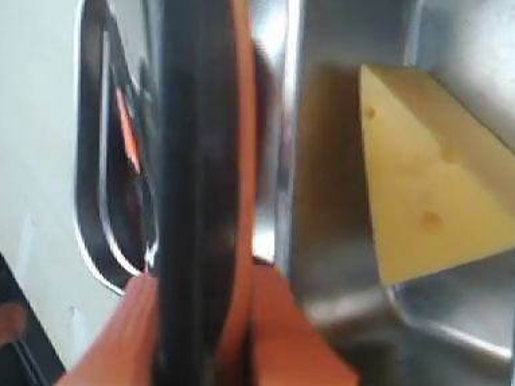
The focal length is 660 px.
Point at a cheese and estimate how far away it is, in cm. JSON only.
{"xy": [448, 187], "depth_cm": 19.7}
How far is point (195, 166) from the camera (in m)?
0.077
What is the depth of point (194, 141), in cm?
7.6
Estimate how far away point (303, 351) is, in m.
0.087
